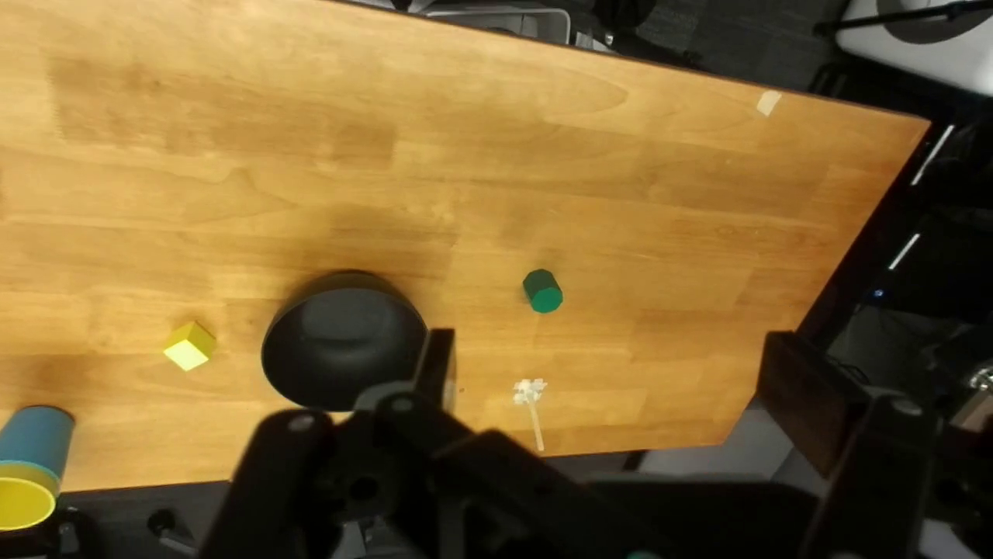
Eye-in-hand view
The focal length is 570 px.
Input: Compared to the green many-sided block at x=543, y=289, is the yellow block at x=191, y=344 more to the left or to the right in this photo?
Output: left
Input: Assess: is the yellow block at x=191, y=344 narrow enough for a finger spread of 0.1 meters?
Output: yes
